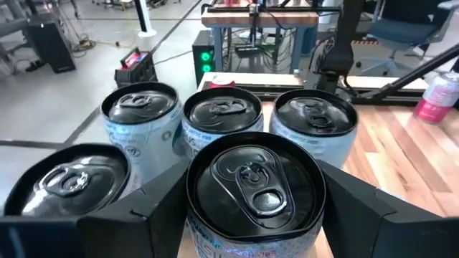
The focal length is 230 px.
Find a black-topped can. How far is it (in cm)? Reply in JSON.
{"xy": [255, 182], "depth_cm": 9.5}
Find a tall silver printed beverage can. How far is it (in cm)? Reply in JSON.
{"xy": [222, 110], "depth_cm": 15.8}
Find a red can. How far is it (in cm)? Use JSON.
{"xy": [440, 96], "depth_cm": 56.8}
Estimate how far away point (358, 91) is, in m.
0.720
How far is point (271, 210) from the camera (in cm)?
8.7
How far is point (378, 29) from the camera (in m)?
2.330
